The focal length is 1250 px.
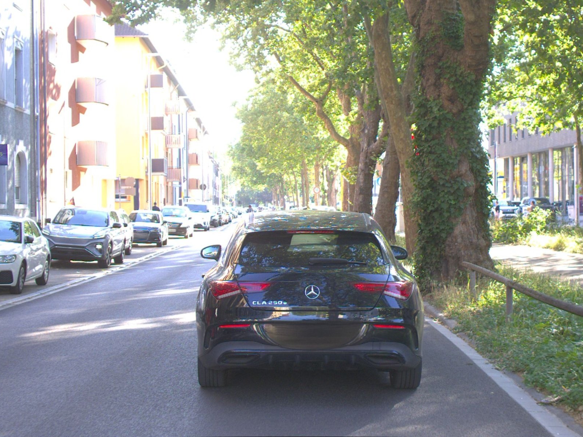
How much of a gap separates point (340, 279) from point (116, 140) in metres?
56.2

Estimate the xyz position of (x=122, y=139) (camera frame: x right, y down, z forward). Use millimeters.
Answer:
(-8867, -4124, 65614)

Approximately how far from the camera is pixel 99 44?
56417 millimetres

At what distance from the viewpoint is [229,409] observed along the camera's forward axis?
9206 mm

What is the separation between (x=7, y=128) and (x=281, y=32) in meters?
17.1

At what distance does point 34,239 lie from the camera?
23840mm

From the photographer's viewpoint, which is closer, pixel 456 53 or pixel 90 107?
pixel 456 53

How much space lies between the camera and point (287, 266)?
8.95 meters

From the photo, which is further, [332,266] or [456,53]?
[456,53]

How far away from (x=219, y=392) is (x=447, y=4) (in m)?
10.9

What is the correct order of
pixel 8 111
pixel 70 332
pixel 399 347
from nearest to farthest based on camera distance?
pixel 399 347 → pixel 70 332 → pixel 8 111

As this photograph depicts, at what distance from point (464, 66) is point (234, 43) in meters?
42.7

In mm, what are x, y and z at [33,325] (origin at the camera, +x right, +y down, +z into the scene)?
(-3372, 1394, 16319)

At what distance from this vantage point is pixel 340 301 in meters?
8.83

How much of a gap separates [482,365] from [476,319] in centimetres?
391

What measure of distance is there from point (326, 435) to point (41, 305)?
499 inches

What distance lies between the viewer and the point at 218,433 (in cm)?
831

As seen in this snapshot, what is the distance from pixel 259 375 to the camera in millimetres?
8965

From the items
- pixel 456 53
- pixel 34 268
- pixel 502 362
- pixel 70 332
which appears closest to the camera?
pixel 502 362

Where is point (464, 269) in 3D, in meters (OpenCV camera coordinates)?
(2.68, 0.79, 19.37)

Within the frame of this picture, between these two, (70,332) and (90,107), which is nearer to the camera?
(70,332)

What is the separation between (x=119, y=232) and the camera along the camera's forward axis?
33.2 meters

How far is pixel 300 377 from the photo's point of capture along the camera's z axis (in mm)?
9247
